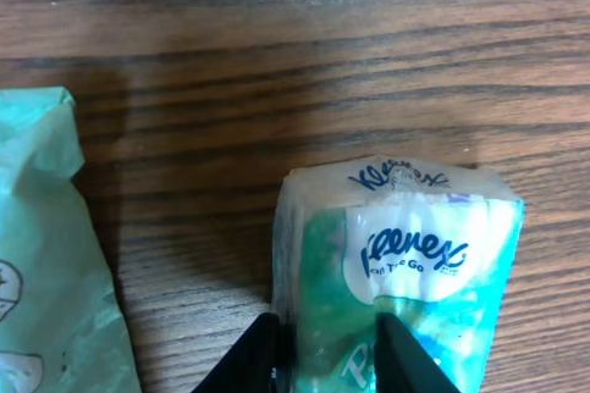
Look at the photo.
On which side, left or right, of the fingers is the pale green packet @ 33,352? -> Left.
Compute the depth of the pale green packet @ 33,352 in camera coordinates. -> 64 mm.
